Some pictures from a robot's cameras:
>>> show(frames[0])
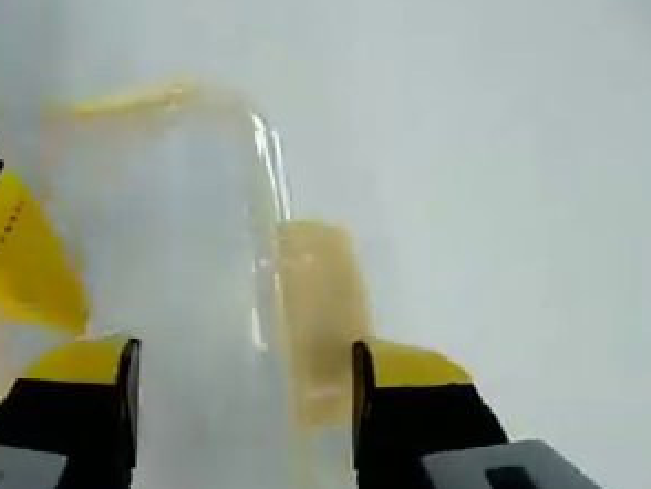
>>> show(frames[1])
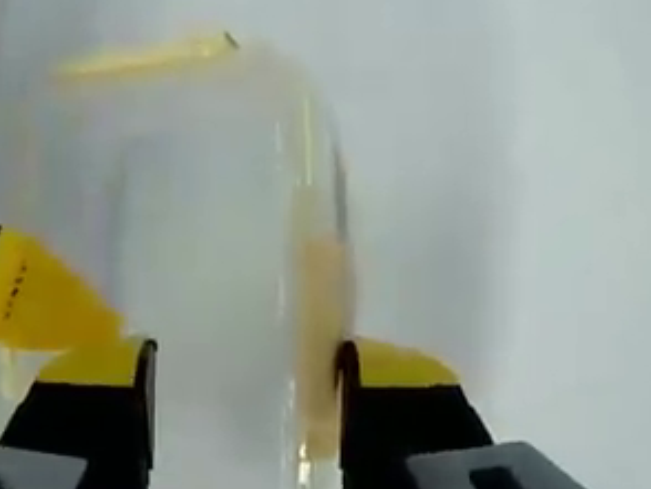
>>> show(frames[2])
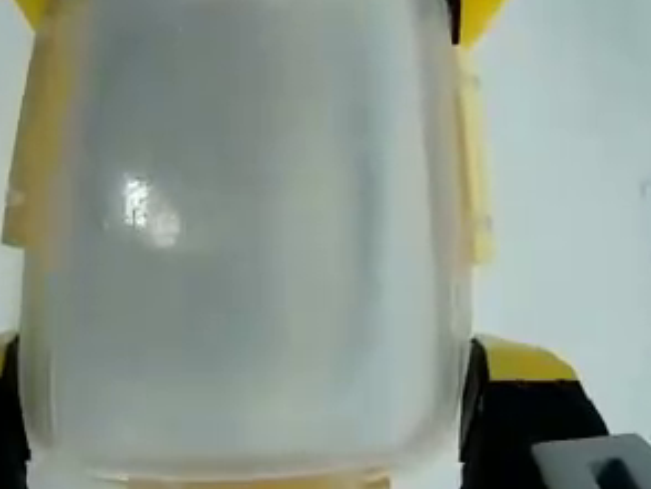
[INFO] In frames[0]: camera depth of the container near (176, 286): 8in
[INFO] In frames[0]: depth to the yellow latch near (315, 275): 8in
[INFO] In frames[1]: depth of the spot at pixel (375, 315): 8in
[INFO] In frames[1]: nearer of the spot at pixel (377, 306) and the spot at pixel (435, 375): The spot at pixel (435, 375)
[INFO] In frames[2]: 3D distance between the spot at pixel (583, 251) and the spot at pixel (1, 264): 11in
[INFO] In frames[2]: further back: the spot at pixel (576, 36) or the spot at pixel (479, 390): The spot at pixel (576, 36)
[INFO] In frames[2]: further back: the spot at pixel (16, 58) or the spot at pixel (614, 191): The spot at pixel (614, 191)
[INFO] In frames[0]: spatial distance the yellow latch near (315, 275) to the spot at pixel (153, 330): 3in
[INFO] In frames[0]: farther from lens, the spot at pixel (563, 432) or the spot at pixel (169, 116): The spot at pixel (169, 116)
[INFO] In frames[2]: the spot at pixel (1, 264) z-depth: 6in
